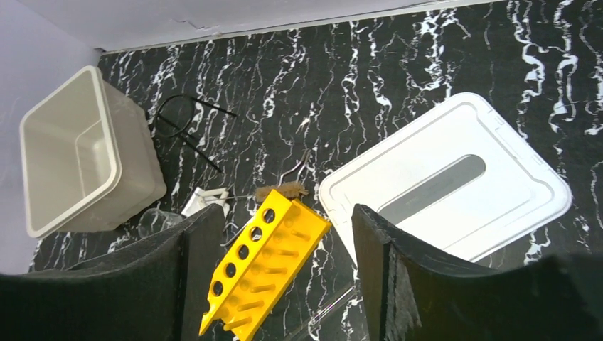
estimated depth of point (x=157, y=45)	77.7 centimetres.
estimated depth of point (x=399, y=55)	53.6 centimetres.
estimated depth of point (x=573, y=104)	42.4 centimetres.
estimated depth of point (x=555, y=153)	41.5 centimetres.
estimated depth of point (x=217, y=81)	67.0 centimetres.
